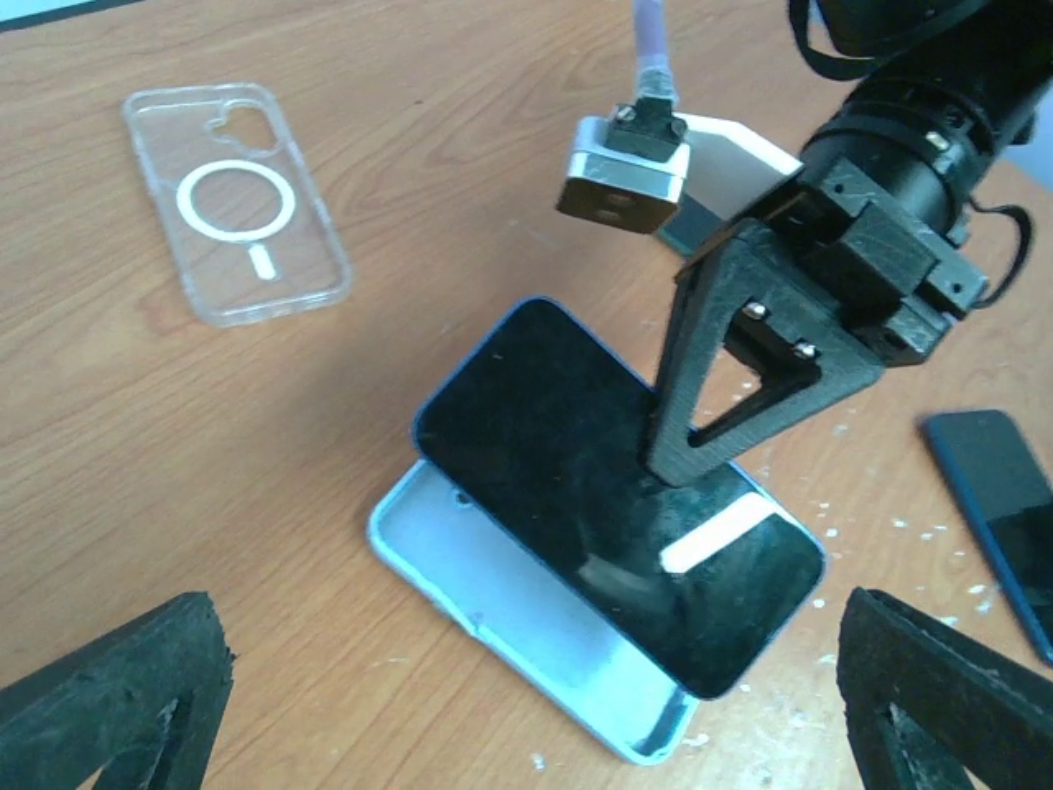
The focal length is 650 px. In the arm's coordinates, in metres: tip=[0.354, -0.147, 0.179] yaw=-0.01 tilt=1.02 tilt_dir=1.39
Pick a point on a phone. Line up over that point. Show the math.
Phone: pixel (700, 568)
Where the gripper would land: (404, 732)
Error right in the image ≈ 0.091 m
Error up in the image ≈ 0.049 m
Image right, in the arm's axes = (cos(yaw), sin(yaw)) = (cos(-0.01), sin(-0.01)) = (1.000, -0.010)
Image up, in the arm's axes = (-sin(yaw), cos(yaw)) = (0.010, 1.000)
Move = error right × image right + error up × image up = 0.091 × (1.000, -0.010) + 0.049 × (0.010, 1.000) = (0.091, 0.048) m
Target = tip + move = (0.354, -0.147) + (0.091, 0.048) = (0.445, -0.099) m
Distance to move = √(0.091² + 0.048²) = 0.103 m
Lined up before the move (within 0.02 m)? 0.103 ≥ 0.02, so no
